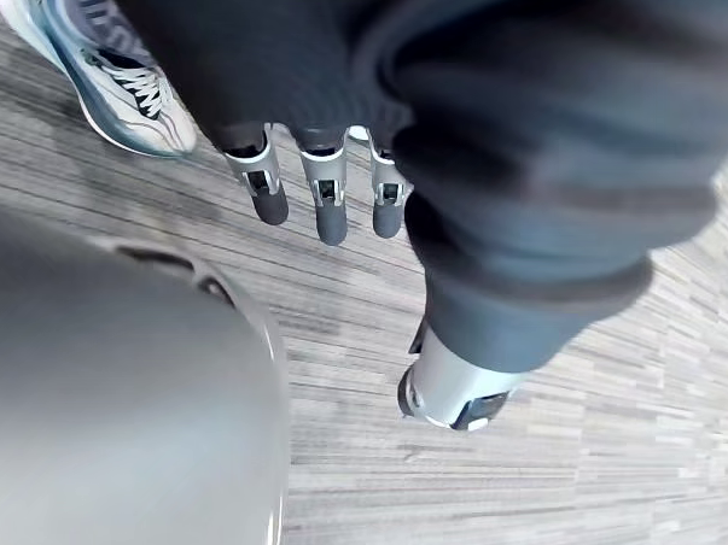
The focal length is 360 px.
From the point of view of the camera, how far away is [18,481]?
150mm

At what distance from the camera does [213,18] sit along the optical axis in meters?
0.057

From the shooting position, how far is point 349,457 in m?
0.630

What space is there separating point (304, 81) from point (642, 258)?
72 mm

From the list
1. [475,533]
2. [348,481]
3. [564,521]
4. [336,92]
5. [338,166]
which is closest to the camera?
[336,92]

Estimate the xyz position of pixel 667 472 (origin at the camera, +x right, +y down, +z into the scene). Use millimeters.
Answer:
(1055, 696, 1196)

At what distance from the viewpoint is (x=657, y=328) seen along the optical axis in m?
1.187

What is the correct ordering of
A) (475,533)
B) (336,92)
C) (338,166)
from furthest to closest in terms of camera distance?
(475,533) > (338,166) > (336,92)

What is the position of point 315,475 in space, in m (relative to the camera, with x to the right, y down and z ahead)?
(-0.081, 0.343, 0.601)

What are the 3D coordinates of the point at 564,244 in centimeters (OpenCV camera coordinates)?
(3.5, -0.5, 6.3)

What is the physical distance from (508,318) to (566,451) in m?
1.085

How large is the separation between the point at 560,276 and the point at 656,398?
1504 mm

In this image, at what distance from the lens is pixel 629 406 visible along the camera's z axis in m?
1.081

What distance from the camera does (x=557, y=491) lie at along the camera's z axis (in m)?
0.898

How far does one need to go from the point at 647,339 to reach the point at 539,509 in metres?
0.681

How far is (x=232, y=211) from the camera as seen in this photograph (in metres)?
0.559

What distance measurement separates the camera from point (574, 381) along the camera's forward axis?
3.113 ft

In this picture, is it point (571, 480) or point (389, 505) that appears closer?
point (389, 505)

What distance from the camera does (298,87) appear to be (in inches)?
2.62

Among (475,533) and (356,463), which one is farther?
(475,533)

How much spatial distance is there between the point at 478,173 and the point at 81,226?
0.563 metres

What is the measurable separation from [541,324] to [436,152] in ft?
0.155
